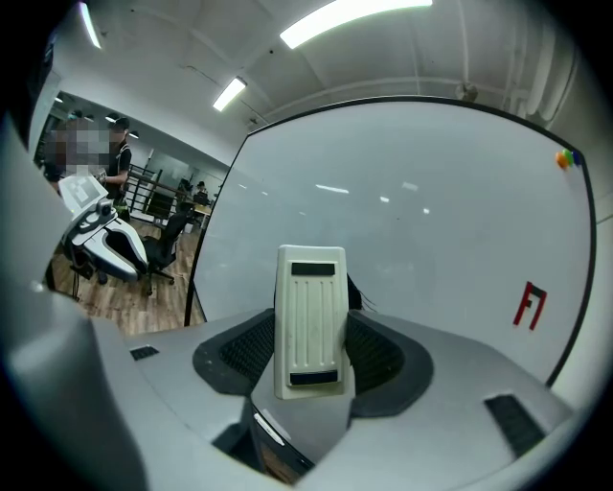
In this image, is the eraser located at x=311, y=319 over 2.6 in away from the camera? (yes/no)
yes
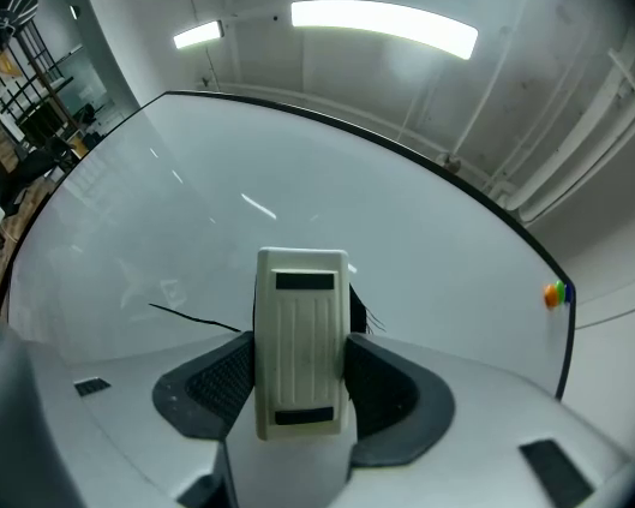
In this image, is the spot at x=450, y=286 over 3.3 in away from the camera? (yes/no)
yes
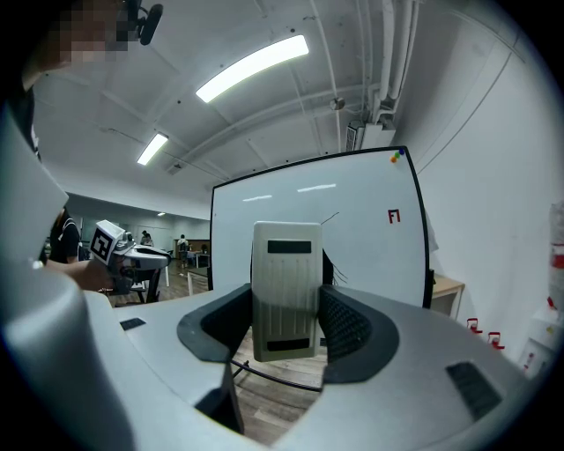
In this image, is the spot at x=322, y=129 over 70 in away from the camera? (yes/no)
yes
